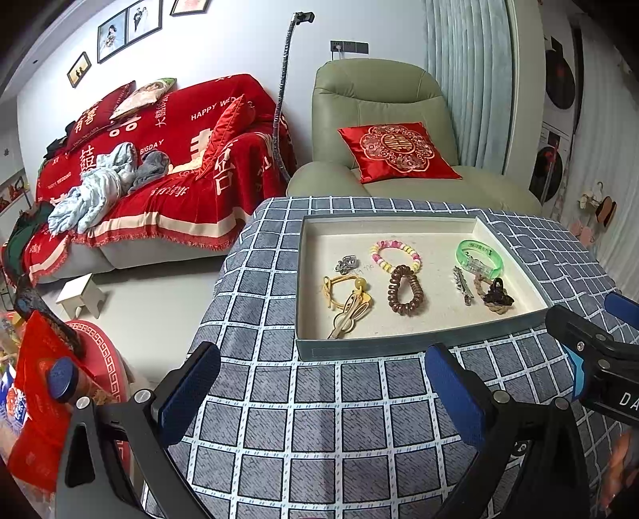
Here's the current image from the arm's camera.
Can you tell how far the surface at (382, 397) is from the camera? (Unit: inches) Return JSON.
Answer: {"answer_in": 7.1}
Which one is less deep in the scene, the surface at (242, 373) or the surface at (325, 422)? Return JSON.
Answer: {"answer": "surface at (325, 422)"}
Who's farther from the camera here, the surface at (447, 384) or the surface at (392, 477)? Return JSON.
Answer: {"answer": "surface at (392, 477)"}
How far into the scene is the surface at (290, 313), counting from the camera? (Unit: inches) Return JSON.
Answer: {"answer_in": 10.2}
